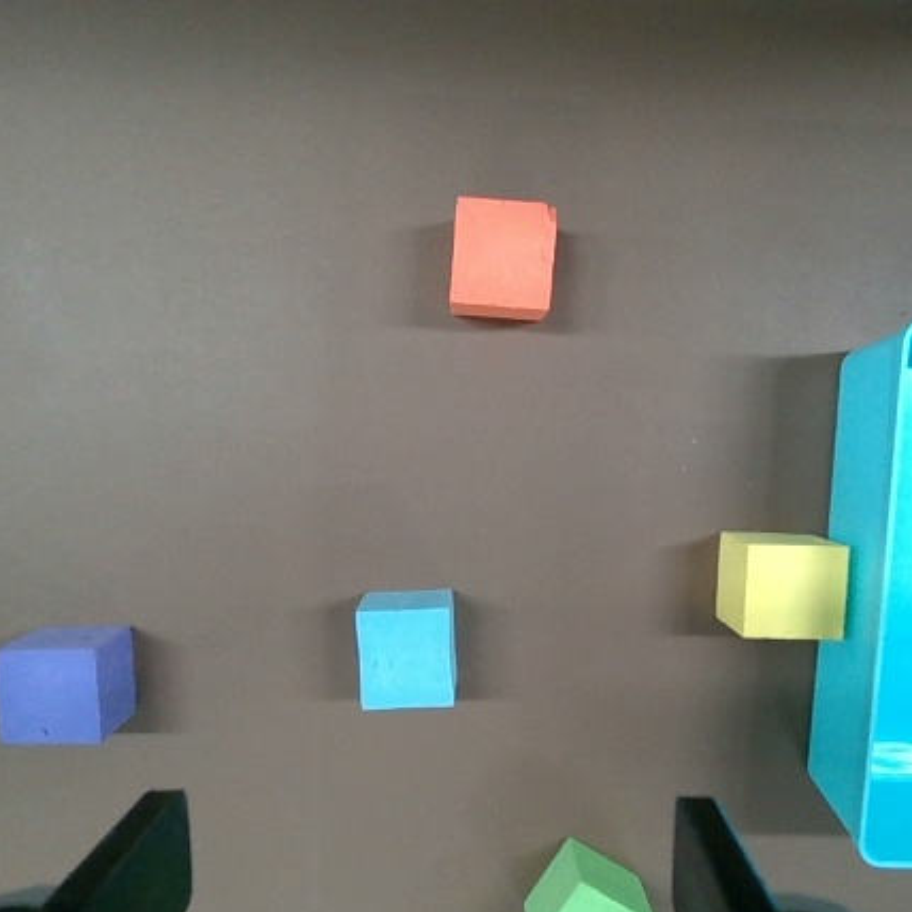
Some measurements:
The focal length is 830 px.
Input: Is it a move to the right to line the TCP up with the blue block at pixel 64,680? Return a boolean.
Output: false
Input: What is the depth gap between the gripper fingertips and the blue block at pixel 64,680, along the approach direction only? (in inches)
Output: 13.0
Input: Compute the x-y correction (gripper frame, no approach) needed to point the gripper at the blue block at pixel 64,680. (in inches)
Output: left by 9.7, down by 3.1
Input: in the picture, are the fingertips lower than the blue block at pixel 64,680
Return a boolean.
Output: true
